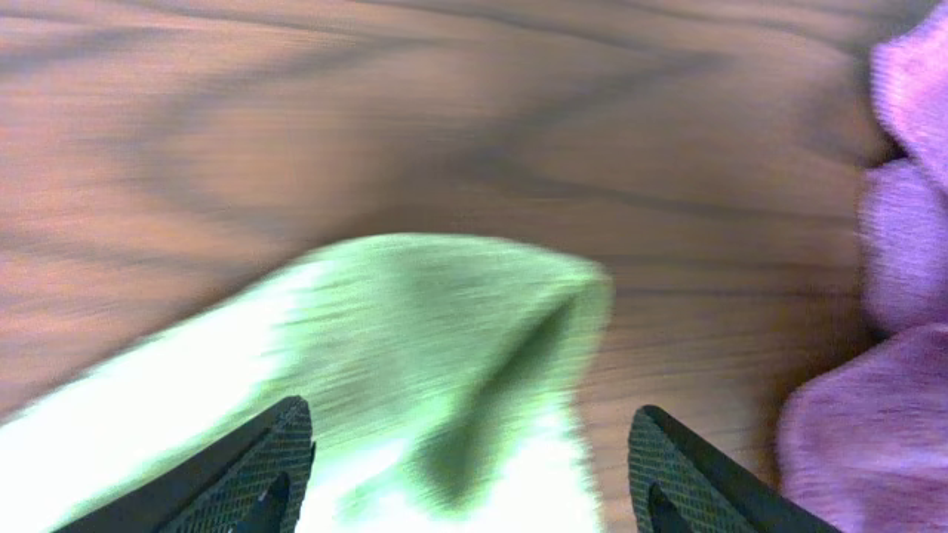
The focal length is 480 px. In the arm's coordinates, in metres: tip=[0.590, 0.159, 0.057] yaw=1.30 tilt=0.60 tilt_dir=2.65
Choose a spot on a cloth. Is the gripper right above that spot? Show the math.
Cloth: pixel (425, 332)
Where the gripper would land: (442, 403)
Offset right in the image ≈ -0.006 m
Offset up in the image ≈ 0.022 m
Image right, in the arm's axes = (cos(yaw), sin(yaw)) = (cos(1.30), sin(1.30)) = (0.267, 0.964)
Image up, in the arm's axes = (-sin(yaw), cos(yaw)) = (-0.964, 0.267)
Move = offset right · image right + offset up · image up = -0.006 · (0.267, 0.964) + 0.022 · (-0.964, 0.267) = (-0.023, 0.000) m
New position = tip + move = (0.590, 0.159) + (-0.023, 0.000) = (0.567, 0.159) m
Length of the move = √((-0.023)² + 0.000²) = 0.023 m
Lined up (within 0.02 m)? 0.023 ≥ 0.02, so no
